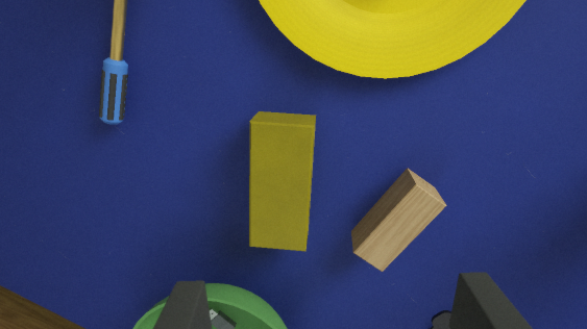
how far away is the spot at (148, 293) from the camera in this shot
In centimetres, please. 39.0 centimetres
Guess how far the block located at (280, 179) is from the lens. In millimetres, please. 287 millimetres
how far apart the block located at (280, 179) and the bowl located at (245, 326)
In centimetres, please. 19.5 centimetres
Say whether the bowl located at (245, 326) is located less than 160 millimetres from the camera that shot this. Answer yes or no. No
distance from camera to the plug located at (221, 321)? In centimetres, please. 37.9 centimetres
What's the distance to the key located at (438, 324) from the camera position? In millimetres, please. 363 millimetres
